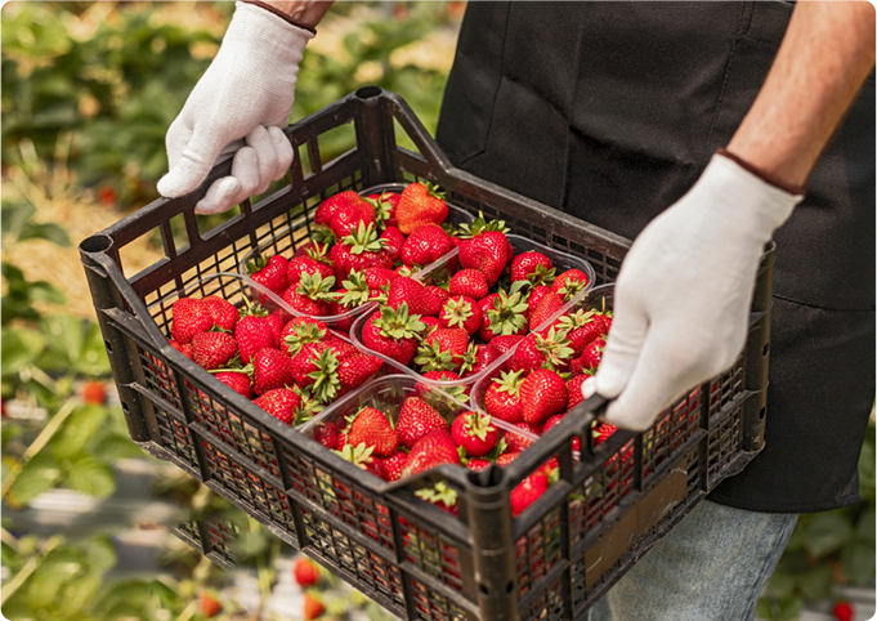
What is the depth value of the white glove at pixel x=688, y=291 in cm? 77
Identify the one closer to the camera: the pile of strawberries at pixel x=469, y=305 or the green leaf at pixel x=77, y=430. pile of strawberries
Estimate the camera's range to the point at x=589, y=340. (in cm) 93
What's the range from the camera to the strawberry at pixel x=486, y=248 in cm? 100
